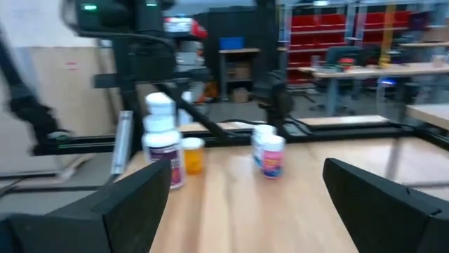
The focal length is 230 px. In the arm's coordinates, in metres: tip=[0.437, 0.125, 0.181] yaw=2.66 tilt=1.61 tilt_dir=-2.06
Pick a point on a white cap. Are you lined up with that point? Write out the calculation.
White cap: at (156, 123)
Going straight down, the gripper lands: below the picture
Error right in the picture ≈ -0.130 m
Error up in the picture ≈ 0.271 m
Picture right, in the arm's axes = (cos(yaw), sin(yaw)) = (cos(2.66), sin(2.66)) = (-0.886, 0.463)
Picture up, in the arm's axes = (-sin(yaw), cos(yaw)) = (-0.463, -0.886)
Move = error right · picture right + error up · picture up = -0.130 · (-0.886, 0.463) + 0.271 · (-0.463, -0.886) = (-0.010, -0.300) m
New position = tip + move = (0.437, 0.125) + (-0.010, -0.300) = (0.427, -0.175) m
Length of the move = √((-0.010)² + (-0.300)²) = 0.300 m
Lined up (within 0.02 m)? 0.300 ≥ 0.02, so no
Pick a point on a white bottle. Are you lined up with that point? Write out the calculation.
White bottle: at (161, 138)
Going straight down, the gripper lands: below the picture
Error right in the picture ≈ -0.125 m
Error up in the picture ≈ 0.267 m
Picture right, in the arm's axes = (cos(yaw), sin(yaw)) = (cos(2.66), sin(2.66)) = (-0.886, 0.463)
Picture up, in the arm's axes = (-sin(yaw), cos(yaw)) = (-0.463, -0.886)
Move = error right · picture right + error up · picture up = -0.125 · (-0.886, 0.463) + 0.267 · (-0.463, -0.886) = (-0.013, -0.294) m
New position = tip + move = (0.437, 0.125) + (-0.013, -0.294) = (0.424, -0.169) m
Length of the move = √((-0.013)² + (-0.294)²) = 0.294 m
Lined up (within 0.02 m)? 0.294 ≥ 0.02, so no
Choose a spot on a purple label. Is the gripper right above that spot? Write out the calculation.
Purple label: at (167, 152)
Going straight down, the gripper lands: below the picture
Error right in the picture ≈ -0.117 m
Error up in the picture ≈ 0.264 m
Picture right, in the arm's axes = (cos(yaw), sin(yaw)) = (cos(2.66), sin(2.66)) = (-0.886, 0.463)
Picture up, in the arm's axes = (-sin(yaw), cos(yaw)) = (-0.463, -0.886)
Move = error right · picture right + error up · picture up = -0.117 · (-0.886, 0.463) + 0.264 · (-0.463, -0.886) = (-0.019, -0.288) m
New position = tip + move = (0.437, 0.125) + (-0.019, -0.288) = (0.418, -0.163) m
Length of the move = √((-0.019)² + (-0.288)²) = 0.289 m
Lined up (within 0.02 m)? 0.289 ≥ 0.02, so no
